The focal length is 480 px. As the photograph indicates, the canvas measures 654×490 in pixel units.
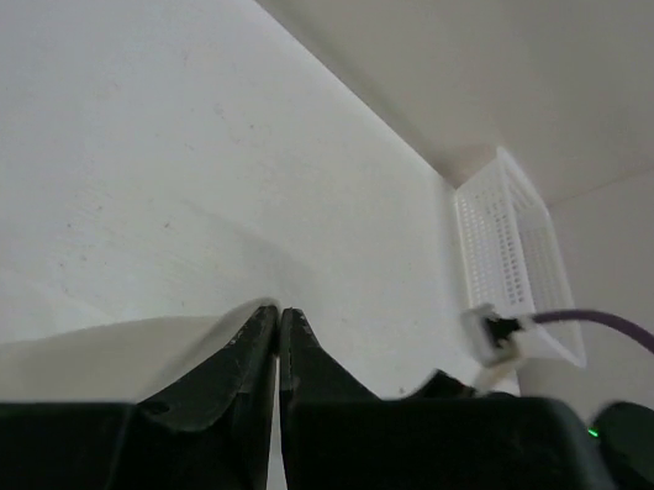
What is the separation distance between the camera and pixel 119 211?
0.349m

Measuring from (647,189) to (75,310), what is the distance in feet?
3.120

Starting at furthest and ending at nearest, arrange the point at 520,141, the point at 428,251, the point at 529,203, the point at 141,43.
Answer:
the point at 529,203 > the point at 520,141 > the point at 428,251 > the point at 141,43

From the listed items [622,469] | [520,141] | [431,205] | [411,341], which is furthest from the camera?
[520,141]

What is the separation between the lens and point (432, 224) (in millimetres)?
776

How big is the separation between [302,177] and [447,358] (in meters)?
0.327

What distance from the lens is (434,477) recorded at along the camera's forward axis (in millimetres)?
31

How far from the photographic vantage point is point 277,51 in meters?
0.593

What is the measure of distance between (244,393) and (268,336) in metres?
0.036

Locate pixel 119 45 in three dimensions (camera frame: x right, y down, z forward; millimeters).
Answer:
(-177, -170, 403)

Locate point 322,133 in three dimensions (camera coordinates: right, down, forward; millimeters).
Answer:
(-6, -139, 611)

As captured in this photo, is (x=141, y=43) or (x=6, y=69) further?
(x=141, y=43)

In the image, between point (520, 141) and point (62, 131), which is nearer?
point (62, 131)

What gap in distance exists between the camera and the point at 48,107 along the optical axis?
332mm

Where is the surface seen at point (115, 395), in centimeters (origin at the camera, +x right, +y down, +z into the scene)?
(-13.9, 9.9, 30.1)

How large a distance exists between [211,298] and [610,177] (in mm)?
839

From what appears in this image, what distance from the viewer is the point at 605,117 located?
0.802 m

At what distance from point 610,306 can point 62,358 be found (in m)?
0.869

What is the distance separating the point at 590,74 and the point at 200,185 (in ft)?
2.003

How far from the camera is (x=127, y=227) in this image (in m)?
0.350

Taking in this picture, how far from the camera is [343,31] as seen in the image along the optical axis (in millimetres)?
661

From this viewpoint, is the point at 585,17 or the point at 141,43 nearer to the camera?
the point at 141,43

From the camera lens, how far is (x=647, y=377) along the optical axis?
2.550 feet
